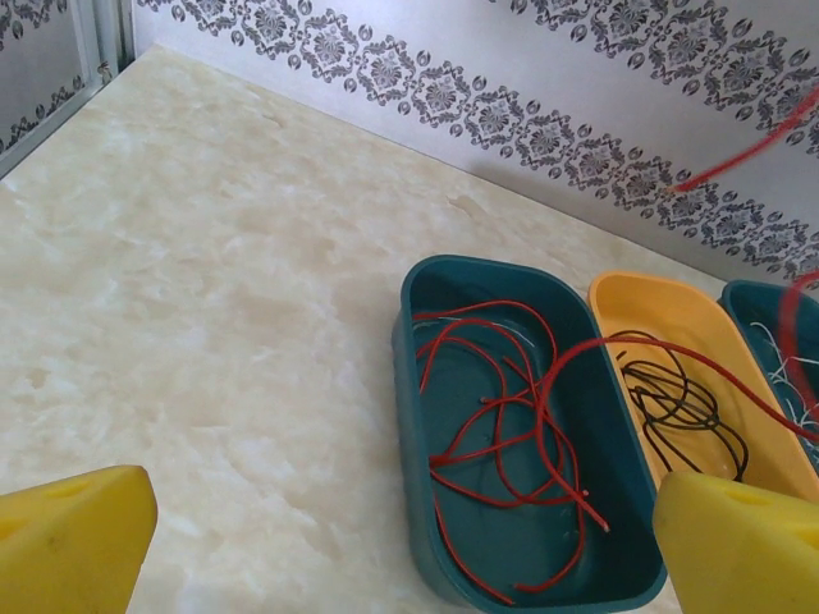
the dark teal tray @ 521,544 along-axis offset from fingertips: 0.170 m
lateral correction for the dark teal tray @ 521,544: 0.081 m right
